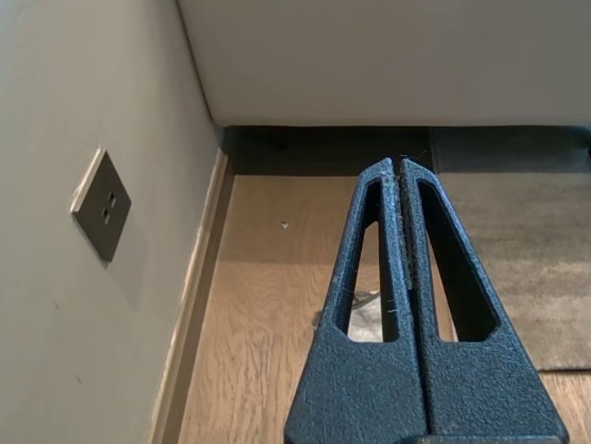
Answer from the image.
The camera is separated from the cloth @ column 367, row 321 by 30.0 inches.
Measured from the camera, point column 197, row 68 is 34.3 inches away.
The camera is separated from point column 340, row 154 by 42.7 inches.
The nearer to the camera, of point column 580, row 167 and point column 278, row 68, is point column 278, row 68.
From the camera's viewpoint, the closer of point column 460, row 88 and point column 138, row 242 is point column 138, row 242.
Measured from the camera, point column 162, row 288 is 29.1 inches away.
